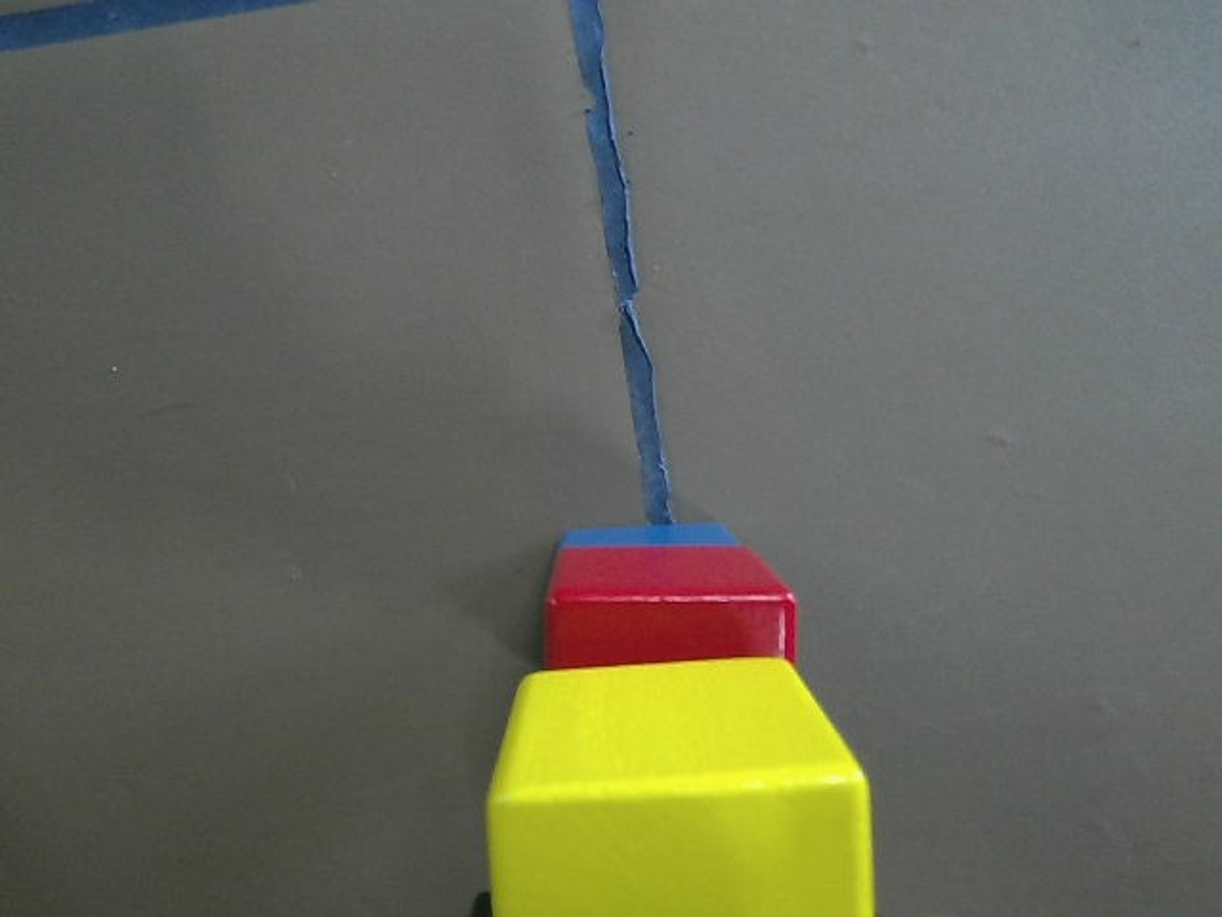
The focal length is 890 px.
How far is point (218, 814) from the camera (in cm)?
27.7
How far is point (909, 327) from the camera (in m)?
0.271
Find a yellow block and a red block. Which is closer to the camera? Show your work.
Yellow block: pixel (676, 788), depth: about 12.7 cm
Red block: pixel (625, 606), depth: about 17.7 cm
Depths: 12.7 < 17.7
Answer: yellow block
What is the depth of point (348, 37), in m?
0.259
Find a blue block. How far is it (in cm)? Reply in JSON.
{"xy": [690, 533], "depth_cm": 25.2}
